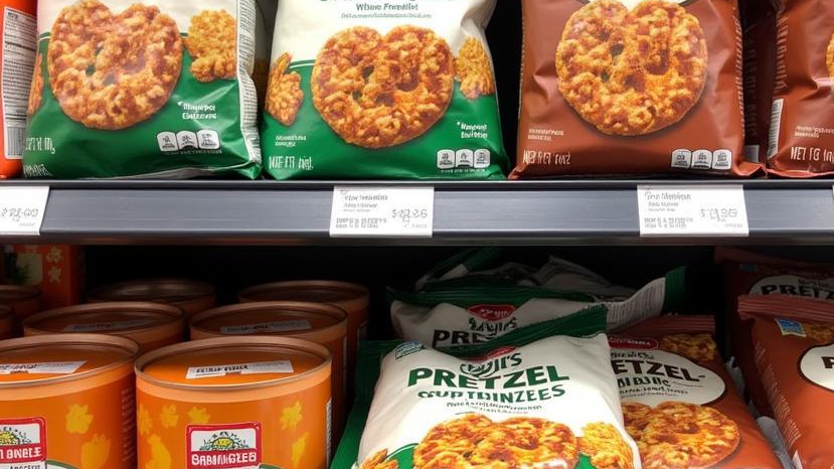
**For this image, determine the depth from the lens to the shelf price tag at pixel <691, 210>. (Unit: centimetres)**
73.4 centimetres

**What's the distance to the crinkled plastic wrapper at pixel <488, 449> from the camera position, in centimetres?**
72.9 centimetres

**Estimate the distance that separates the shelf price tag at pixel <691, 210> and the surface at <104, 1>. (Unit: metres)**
0.427 metres

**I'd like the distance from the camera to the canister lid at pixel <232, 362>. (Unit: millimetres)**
756 millimetres

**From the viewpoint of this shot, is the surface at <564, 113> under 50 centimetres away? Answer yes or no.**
no

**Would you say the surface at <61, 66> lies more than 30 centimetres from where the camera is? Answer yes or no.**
yes

